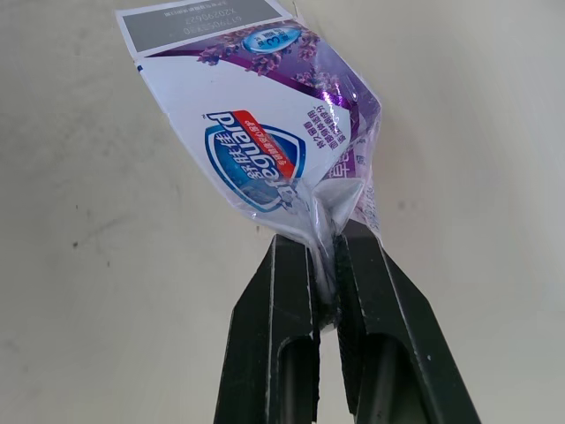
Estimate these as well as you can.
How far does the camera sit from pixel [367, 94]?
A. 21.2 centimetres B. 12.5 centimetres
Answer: B.
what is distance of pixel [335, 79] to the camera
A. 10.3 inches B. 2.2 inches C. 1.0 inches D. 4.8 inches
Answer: D.
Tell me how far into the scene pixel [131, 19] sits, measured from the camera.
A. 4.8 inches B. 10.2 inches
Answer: A.
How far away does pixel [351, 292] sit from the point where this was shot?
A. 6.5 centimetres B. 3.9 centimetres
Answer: A.
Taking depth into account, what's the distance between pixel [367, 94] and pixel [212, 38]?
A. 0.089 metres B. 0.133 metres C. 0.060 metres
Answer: C.
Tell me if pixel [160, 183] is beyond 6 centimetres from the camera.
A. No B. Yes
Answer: B.
